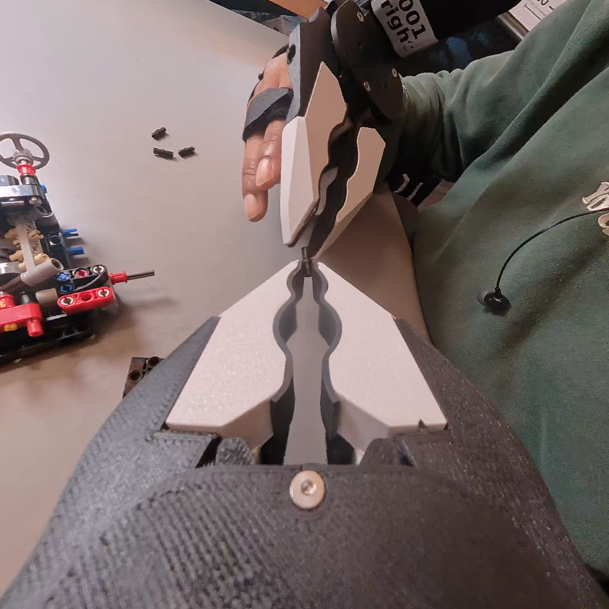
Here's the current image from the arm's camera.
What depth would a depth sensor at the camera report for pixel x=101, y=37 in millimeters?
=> 304 millimeters
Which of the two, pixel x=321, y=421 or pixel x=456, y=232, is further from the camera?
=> pixel x=456, y=232
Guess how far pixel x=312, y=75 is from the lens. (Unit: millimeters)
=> 147 millimeters
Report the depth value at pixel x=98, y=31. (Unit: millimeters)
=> 307 millimeters
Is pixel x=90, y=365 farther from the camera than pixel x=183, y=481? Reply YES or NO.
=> YES
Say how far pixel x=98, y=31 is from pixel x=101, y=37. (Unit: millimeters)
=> 12 millimeters
